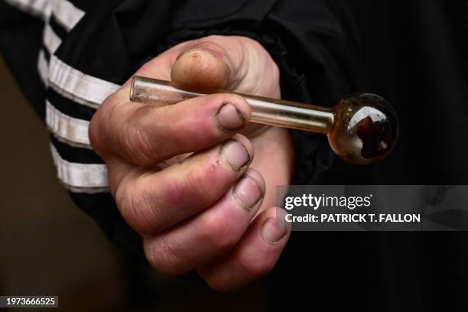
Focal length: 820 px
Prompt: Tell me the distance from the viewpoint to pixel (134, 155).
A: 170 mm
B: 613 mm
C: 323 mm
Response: C

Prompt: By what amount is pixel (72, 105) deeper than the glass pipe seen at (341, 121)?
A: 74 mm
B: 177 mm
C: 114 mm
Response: A

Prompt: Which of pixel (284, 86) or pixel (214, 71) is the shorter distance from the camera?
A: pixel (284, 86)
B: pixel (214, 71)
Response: B

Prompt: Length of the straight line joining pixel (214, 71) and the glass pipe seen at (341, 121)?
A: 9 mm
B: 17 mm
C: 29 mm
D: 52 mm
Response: D

